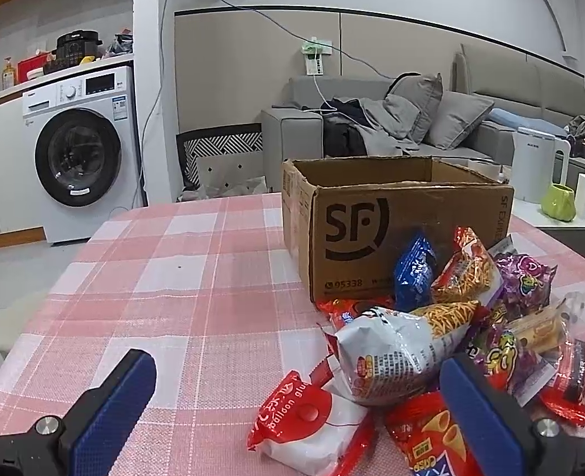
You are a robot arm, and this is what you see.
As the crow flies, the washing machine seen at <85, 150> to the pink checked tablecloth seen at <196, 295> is 1.88 meters.
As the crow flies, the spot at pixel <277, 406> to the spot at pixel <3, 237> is 2.78 meters.
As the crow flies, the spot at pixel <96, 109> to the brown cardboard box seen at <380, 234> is 1.97 meters.
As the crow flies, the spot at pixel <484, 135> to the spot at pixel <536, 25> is 1.97 meters.
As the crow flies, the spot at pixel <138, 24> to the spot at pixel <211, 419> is 2.10 meters.
